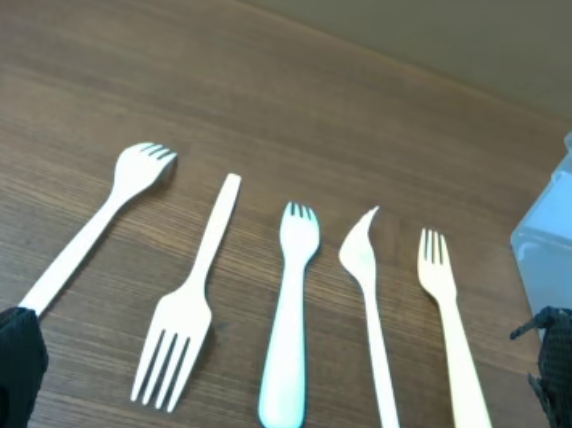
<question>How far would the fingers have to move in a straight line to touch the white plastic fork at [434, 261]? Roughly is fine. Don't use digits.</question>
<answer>Two hundred eighty-four millimetres</answer>
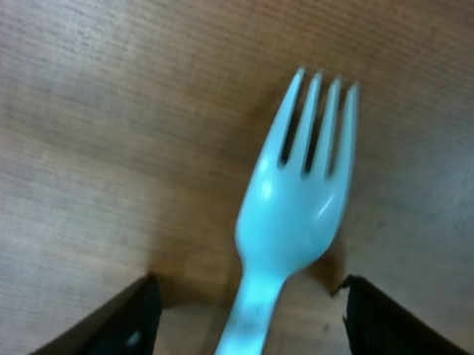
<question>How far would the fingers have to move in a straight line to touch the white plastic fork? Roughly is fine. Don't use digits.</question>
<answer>Thirty-four millimetres</answer>
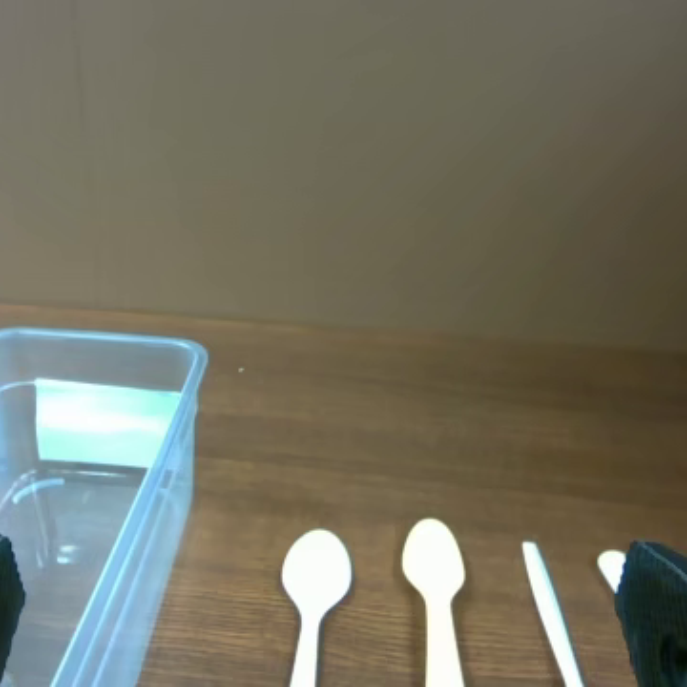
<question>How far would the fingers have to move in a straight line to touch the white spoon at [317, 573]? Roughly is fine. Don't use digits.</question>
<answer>Two hundred fifty-three millimetres</answer>
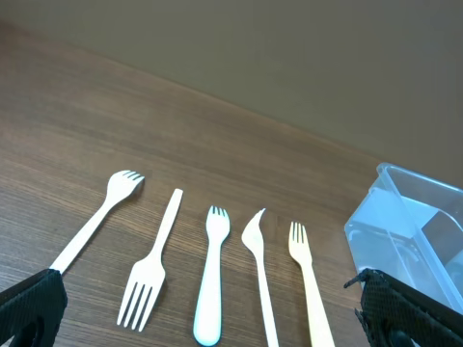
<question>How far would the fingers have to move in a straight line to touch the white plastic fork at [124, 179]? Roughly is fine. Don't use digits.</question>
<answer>Two hundred sixty millimetres</answer>
